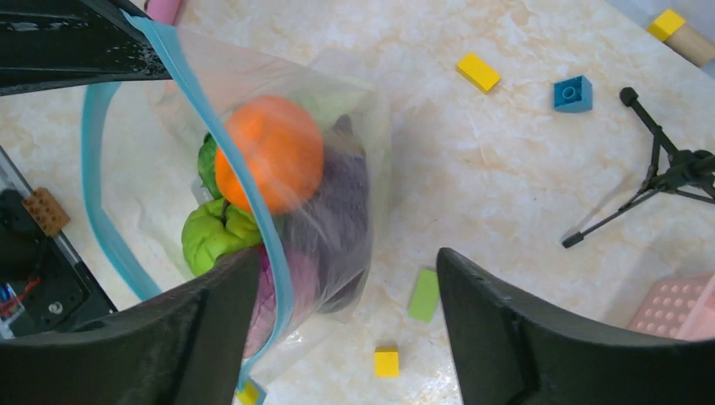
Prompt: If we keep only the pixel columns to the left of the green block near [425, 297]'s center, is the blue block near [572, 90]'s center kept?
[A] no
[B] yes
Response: [A] no

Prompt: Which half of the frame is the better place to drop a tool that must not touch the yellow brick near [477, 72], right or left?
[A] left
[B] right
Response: [A] left

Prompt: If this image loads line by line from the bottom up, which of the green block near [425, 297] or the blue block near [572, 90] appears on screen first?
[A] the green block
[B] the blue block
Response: [A] the green block

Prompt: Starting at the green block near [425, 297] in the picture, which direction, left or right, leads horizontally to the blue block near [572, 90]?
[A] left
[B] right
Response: [B] right

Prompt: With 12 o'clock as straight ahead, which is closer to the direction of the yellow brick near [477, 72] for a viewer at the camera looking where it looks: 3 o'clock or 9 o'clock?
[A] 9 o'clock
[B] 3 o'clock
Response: [B] 3 o'clock

